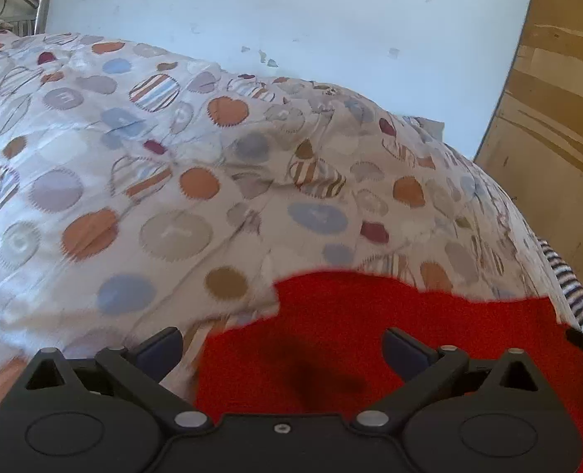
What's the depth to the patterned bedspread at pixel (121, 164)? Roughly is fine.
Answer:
12 in
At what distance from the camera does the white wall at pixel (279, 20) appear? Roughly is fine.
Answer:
41 in
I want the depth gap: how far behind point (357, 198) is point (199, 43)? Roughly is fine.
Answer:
26 in
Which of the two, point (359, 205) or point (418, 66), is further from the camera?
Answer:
Point (418, 66)
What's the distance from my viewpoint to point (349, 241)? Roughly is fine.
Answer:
13 in
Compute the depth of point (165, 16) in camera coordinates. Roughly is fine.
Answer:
39 in
